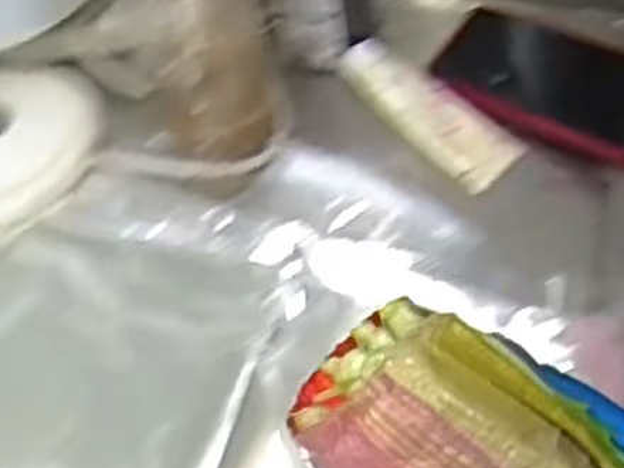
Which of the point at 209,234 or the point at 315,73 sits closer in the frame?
the point at 209,234

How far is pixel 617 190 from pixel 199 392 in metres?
0.291

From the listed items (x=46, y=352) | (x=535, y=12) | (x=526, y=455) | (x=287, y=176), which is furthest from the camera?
(x=535, y=12)

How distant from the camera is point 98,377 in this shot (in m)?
0.620

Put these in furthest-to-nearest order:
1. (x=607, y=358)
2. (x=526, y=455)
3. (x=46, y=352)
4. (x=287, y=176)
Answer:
(x=287, y=176), (x=46, y=352), (x=607, y=358), (x=526, y=455)

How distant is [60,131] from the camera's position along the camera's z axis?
710 millimetres

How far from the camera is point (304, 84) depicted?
775mm

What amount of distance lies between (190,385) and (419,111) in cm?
24.6

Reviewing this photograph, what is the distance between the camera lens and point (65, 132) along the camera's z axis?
0.710 m

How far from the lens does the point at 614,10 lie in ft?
2.512

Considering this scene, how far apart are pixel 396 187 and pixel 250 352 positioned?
0.503 ft

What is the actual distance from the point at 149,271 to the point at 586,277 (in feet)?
0.867

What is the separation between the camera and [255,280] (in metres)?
0.632

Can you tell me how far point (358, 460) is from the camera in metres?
0.362

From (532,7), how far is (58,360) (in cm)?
42.6

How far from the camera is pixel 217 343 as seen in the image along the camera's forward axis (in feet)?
2.008

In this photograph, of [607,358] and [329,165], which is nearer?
[607,358]

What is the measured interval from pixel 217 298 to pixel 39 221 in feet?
0.461

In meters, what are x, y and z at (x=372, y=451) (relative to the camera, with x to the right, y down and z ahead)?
(0.021, 0.074, 0.359)

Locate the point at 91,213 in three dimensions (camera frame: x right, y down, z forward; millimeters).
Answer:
(-138, -13, 680)

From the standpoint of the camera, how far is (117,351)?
0.626 metres

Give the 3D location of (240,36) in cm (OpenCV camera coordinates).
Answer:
(-4.5, -12.5, 67.5)

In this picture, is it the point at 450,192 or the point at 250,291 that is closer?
the point at 250,291
